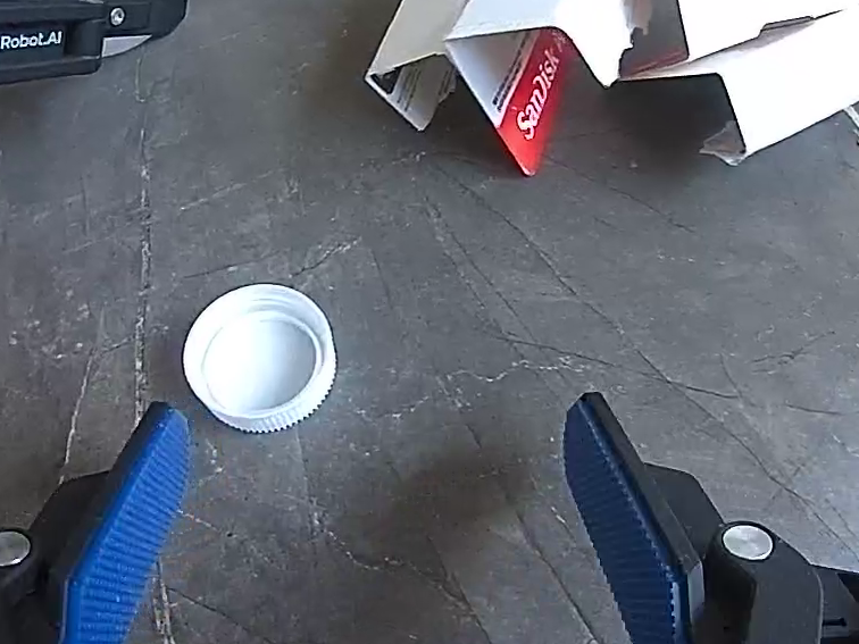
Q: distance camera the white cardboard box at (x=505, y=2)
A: 15 centimeters
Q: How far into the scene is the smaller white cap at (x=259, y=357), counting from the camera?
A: 15 centimeters
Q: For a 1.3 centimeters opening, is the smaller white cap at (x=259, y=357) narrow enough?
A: nope
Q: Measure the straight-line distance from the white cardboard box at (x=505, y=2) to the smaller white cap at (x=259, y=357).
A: 10 centimeters
